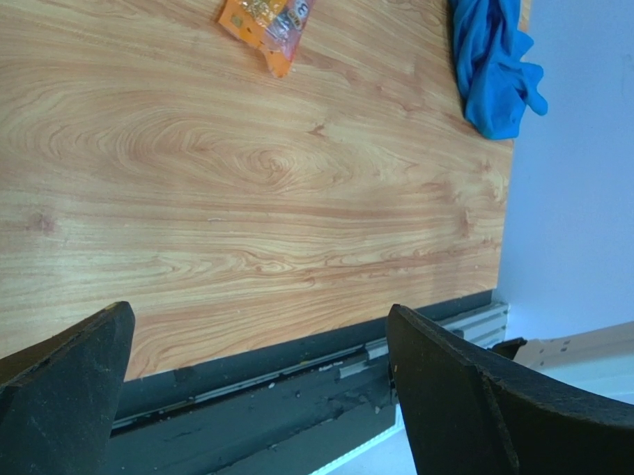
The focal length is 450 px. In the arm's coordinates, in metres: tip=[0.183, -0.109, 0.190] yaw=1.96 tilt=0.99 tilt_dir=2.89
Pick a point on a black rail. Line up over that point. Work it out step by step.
Black rail: at (281, 366)
Going straight down, the gripper lands at: (63, 251)
Offset right in the picture: about 0.208 m
Offset up in the picture: about -0.134 m
Picture right, in the arm's axes = (cos(yaw), sin(yaw)) = (cos(1.96), sin(1.96)) = (-0.379, 0.925)
Picture up, in the arm's axes = (-sin(yaw), cos(yaw)) = (-0.925, -0.379)
Move = offset right * picture right + offset up * picture up = 0.208 * (-0.379, 0.925) + (-0.134) * (-0.925, -0.379) = (0.045, 0.243) m
Target = tip + move = (0.183, -0.109) + (0.045, 0.243) = (0.228, 0.134) m
Length of the move = sqrt(0.045^2 + 0.243^2) = 0.247 m
Lined up before moving (within 0.02 m)? 0.247 >= 0.02, so no
